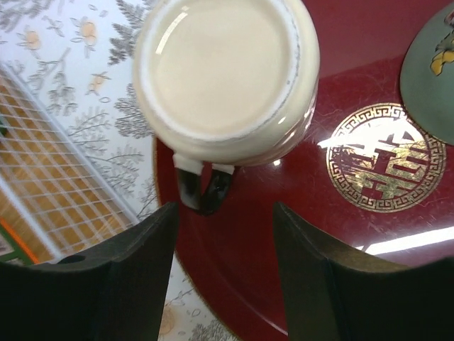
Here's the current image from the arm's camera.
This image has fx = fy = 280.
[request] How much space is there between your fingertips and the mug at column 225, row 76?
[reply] Approximately 6.8cm.
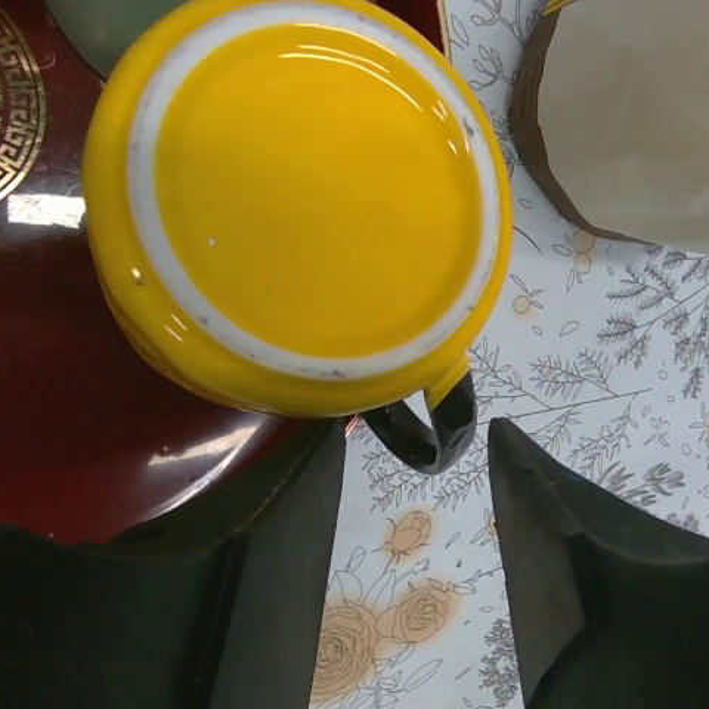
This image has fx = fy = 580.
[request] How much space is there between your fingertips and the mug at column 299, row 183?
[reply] Approximately 6.9cm.
